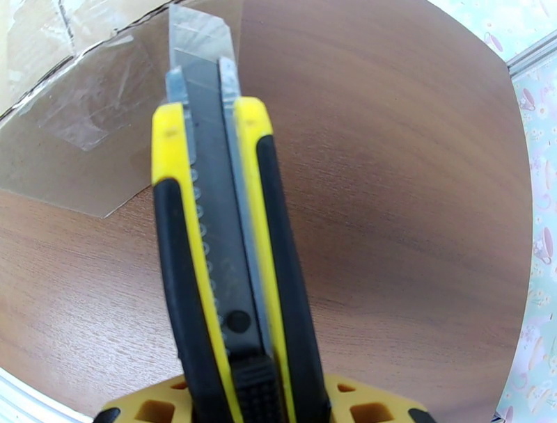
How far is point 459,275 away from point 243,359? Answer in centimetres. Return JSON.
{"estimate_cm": 29.5}
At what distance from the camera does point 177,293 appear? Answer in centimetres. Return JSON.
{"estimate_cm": 5.6}
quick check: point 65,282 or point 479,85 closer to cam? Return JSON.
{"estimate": "point 65,282"}
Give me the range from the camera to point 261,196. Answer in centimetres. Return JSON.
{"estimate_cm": 6.4}
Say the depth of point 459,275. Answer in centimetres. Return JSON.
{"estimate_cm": 26.5}
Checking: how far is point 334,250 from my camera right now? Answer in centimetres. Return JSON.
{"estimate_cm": 24.1}
